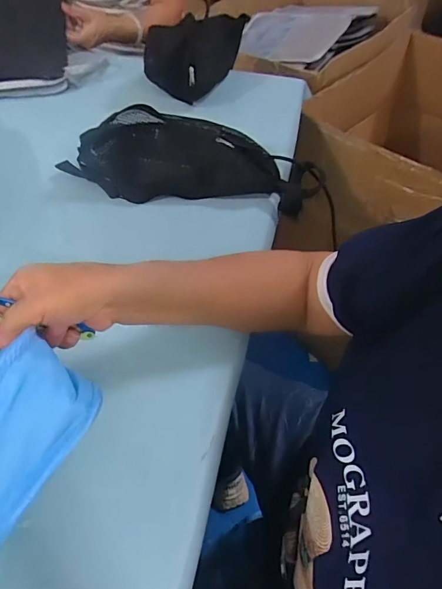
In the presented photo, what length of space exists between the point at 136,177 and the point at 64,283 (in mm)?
309

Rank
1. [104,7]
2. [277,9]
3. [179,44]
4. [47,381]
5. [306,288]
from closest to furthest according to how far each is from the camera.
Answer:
1. [47,381]
2. [306,288]
3. [179,44]
4. [104,7]
5. [277,9]

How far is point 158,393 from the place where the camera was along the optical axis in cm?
40.4

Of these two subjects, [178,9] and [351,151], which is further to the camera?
[178,9]

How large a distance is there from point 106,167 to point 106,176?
0.01 m

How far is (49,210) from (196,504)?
16.99 inches

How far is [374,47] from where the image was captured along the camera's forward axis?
3.438 feet

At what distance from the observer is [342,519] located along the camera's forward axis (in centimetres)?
28.3

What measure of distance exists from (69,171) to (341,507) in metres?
0.54

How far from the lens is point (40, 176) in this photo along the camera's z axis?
23.80 inches

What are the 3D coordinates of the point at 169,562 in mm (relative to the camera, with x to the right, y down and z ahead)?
(-40, 209, 323)

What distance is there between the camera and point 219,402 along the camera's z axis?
40.4 cm

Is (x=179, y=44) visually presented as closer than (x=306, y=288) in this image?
No

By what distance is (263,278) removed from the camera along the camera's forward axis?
1.258 ft

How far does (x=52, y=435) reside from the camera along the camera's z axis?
255 mm

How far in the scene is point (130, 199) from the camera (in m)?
0.58

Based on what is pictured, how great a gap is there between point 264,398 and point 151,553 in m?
0.34

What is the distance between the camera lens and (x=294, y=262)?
404 mm

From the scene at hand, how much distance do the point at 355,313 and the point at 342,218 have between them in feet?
1.66

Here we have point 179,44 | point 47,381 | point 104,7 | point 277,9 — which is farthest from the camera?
point 277,9

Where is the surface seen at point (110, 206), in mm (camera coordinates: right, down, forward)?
(-154, -123, 580)

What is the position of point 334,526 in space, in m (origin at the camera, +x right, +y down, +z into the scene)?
(0.078, 0.159, 0.284)

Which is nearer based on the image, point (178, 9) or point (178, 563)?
point (178, 563)
